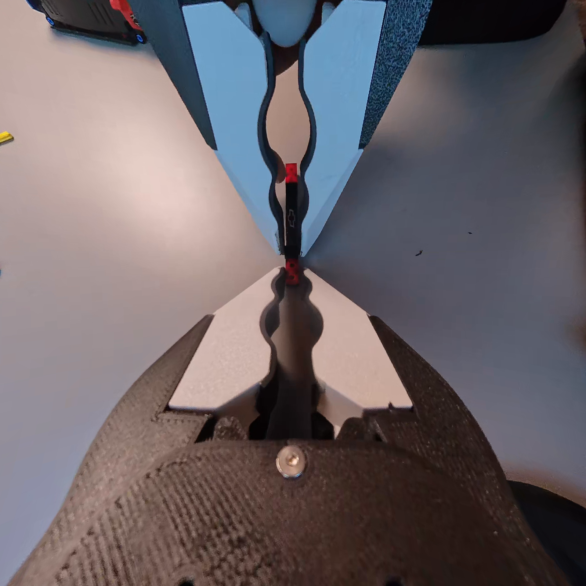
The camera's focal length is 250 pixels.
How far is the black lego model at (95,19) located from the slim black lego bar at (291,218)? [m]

approx. 0.259 m

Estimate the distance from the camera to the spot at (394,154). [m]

approx. 0.183 m

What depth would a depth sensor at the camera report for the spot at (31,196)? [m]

approx. 0.181 m

